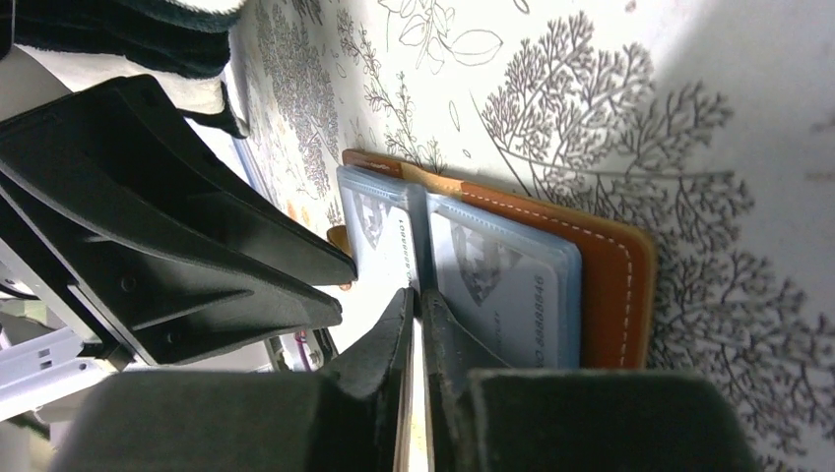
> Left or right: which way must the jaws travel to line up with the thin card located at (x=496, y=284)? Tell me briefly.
Looks like right.
